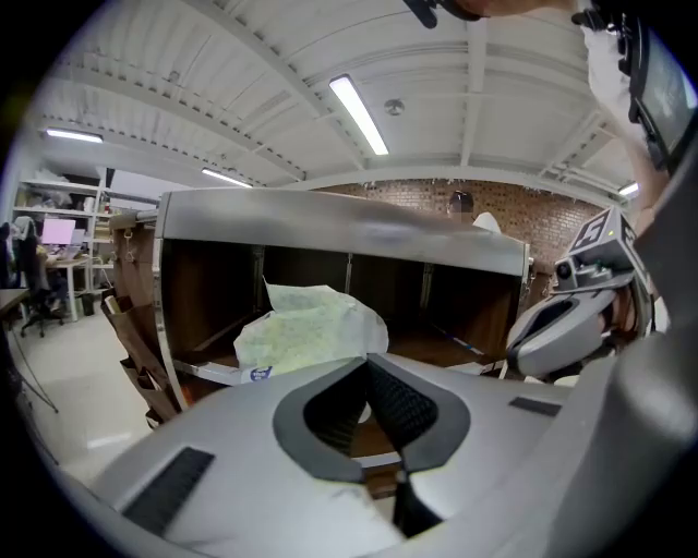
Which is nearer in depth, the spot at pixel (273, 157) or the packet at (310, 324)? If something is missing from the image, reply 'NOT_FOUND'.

packet at (310, 324)

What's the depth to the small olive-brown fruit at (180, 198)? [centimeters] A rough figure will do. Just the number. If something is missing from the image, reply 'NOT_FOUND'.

NOT_FOUND

